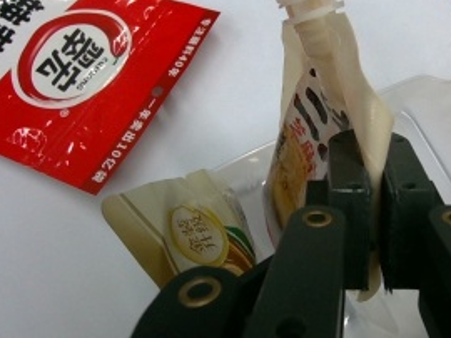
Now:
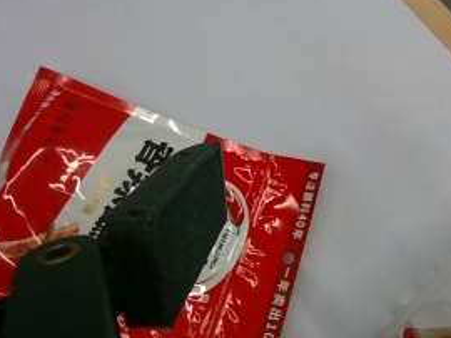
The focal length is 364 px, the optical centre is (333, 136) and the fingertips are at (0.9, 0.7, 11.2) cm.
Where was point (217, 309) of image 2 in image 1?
[73, 124]
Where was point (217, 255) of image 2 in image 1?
[88, 78]
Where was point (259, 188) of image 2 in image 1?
[149, 26]
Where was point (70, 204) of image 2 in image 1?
out of view
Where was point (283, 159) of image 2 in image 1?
[179, 4]
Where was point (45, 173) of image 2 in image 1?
out of view
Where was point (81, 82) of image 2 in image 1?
out of view
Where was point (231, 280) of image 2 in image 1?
[95, 101]
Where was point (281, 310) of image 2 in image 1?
[136, 134]
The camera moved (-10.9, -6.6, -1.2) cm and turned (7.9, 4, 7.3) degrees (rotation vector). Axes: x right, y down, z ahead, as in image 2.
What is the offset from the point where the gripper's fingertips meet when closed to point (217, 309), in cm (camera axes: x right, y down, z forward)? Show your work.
Match in image 1: (73, 124)
Lens distortion: small
Without the rotation = (73, 124) rotated by (-7.9, -4, -7.3) degrees = (33, 212)
Disparity in x = 33 - 217 = -184 px
Pixels from centre = 33 - 333 = -300 px
Depth = (focal length * move right - pixels from centre * move ahead) / disparity = (364 * (-10.9) - (-300) * (-1.2)) / (-184) = (-3967.6 - 360) / (-184) = -4327.6 / (-184) = 23.5 cm
Right of the camera = (x - centre x) * depth / focal length = (217 - 333) * 23.5 / 364 = -7.5 cm
Down from the camera = (y - centre y) * depth / focal length = (309 - 136) * 23.5 / 364 = 11.2 cm
Offset = (right, down, depth) - fingertips = (-7.5, 11.2, 23.5) - (0.9, 0.7, 11.2) = (-8.4, 10.5, 12.3) cm
Between the fingers? no
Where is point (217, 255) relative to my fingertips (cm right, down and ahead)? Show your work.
Match in image 1: (88, 78)
Lens distortion: small
Without the rotation = (88, 78) rotated by (-7.9, -4, -7.3) degrees = (49, 161)
Disparity in x = 49 - 217 = -168 px
Pixels from centre = 49 - 333 = -284 px
Depth = (focal length * move right - pixels from centre * move ahead) / disparity = (364 * (-10.9) - (-284) * (-1.2)) / (-168) = (-3967.6 - 340.8) / (-168) = -4308.4 / (-168) = 25.6 cm
Right of the camera = (x - centre x) * depth / focal length = (217 - 333) * 25.6 / 364 = -8.2 cm
Down from the camera = (y - centre y) * depth / focal length = (255 - 136) * 25.6 / 364 = 8.4 cm
Offset = (right, down, depth) - fingertips = (-8.2, 8.4, 25.6) - (0.9, 0.7, 11.2) = (-9.1, 7.7, 14.4) cm
Between the fingers? no
